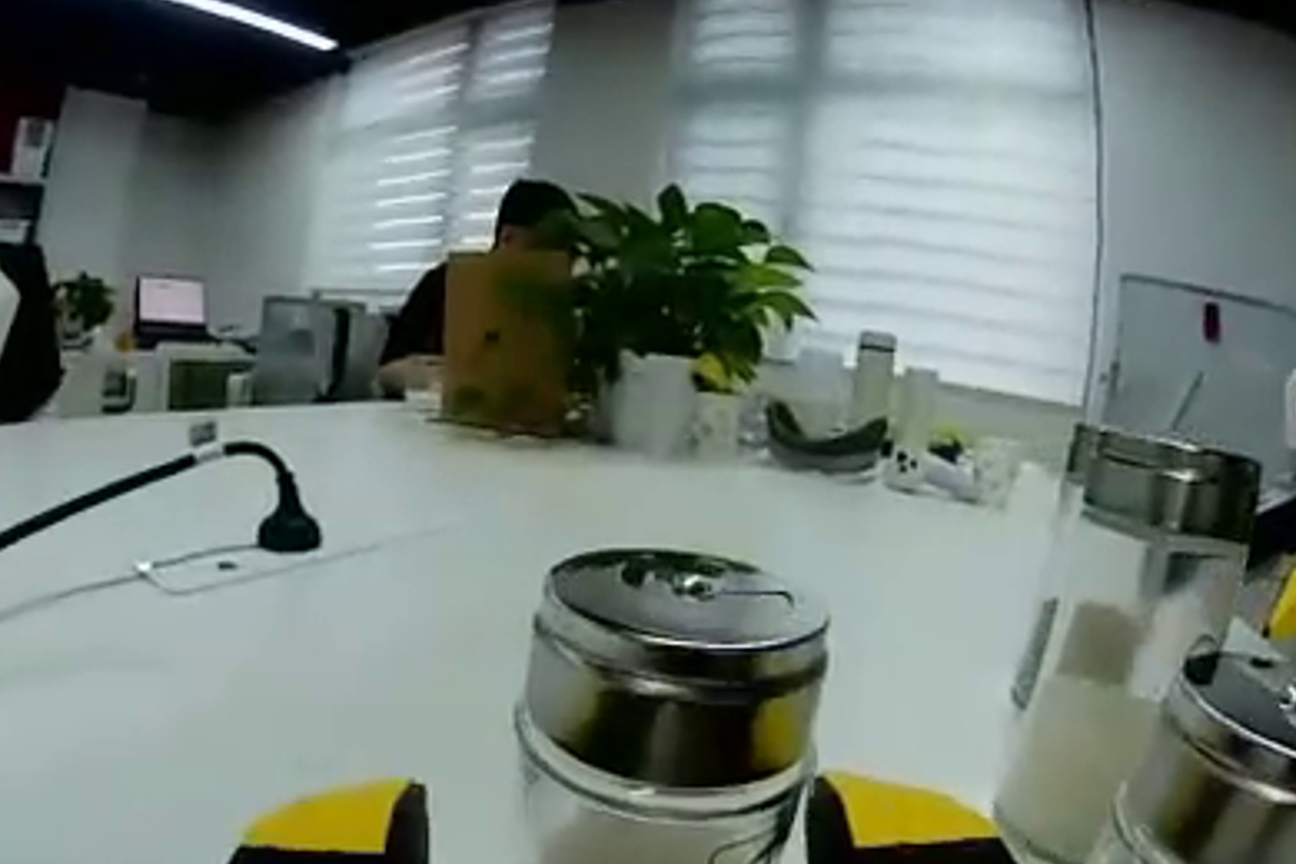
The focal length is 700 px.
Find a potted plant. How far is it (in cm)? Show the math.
Location: (679, 294)
Edge pixels: (572, 372), (742, 218)
Apparent size = sqrt((742 - 572)^2 + (372 - 218)^2) = 229 px
Actual size: about 30.4 cm
Distance from the camera = focal length * actual size / apparent size = 700 * 30.4 / 229 = 92.9 cm
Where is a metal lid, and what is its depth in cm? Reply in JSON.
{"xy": [1144, 483], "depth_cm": 13.9}
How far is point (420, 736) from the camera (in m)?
0.202
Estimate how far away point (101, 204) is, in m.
3.410
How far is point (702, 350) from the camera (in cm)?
91.2
